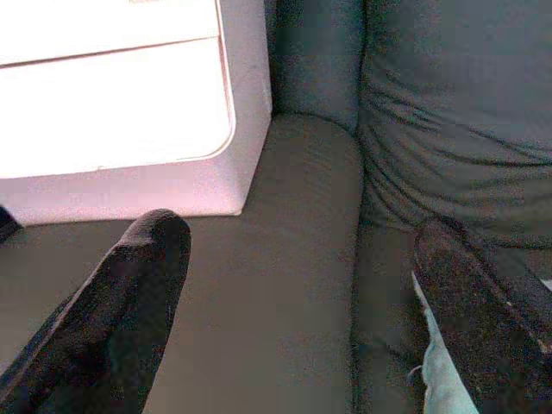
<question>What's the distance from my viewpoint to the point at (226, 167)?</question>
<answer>About 34cm from the camera.</answer>
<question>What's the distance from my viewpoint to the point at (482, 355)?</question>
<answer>About 7cm from the camera.</answer>
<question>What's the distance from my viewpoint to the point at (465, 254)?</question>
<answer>About 8cm from the camera.</answer>
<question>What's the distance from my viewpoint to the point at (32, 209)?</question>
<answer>About 40cm from the camera.</answer>
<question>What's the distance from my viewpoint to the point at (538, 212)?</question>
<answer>About 54cm from the camera.</answer>
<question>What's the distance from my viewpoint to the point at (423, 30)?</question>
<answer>About 49cm from the camera.</answer>
